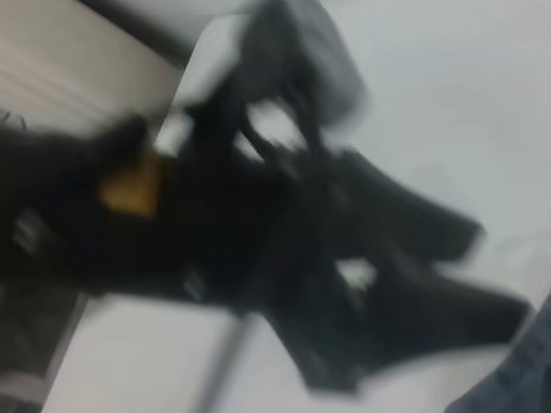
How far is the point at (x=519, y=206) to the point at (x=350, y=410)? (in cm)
17.8 cm
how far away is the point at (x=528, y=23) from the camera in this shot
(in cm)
58.0 cm
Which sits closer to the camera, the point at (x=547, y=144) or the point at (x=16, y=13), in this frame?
the point at (x=547, y=144)
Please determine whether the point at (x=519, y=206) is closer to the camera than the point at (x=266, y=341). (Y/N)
Y
